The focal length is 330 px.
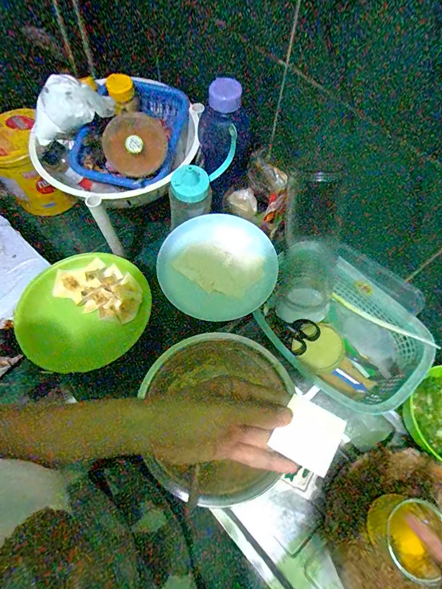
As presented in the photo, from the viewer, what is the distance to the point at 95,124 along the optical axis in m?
0.546

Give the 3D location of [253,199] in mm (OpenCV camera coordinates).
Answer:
(54, -160, 558)

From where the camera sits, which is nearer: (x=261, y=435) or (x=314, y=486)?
(x=261, y=435)

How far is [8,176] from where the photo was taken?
68.4 centimetres

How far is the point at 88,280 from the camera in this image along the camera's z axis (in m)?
0.560

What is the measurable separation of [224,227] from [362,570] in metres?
0.509

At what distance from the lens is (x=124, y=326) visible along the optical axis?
52.0 cm

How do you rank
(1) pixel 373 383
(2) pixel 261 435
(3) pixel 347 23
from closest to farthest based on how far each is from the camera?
(2) pixel 261 435, (3) pixel 347 23, (1) pixel 373 383

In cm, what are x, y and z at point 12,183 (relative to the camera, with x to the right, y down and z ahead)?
(-44.0, -23.5, 70.1)

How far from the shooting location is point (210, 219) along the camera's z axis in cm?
53.2

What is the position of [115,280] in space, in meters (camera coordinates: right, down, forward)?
(-0.176, -0.024, 0.555)

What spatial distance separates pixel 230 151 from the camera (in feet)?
1.635

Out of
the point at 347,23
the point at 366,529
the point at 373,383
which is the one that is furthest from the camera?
the point at 373,383

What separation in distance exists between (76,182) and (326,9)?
435 millimetres

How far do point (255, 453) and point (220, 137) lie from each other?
0.440 meters

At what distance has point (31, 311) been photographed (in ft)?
1.775

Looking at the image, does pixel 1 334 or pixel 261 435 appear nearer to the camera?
pixel 261 435

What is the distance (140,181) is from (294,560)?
0.619 m

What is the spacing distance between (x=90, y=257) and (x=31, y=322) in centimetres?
13.9

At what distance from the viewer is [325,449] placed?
27.6 centimetres

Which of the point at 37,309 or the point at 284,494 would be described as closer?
the point at 284,494

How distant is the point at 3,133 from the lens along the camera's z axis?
0.639 m

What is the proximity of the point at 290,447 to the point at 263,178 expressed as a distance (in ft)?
1.362
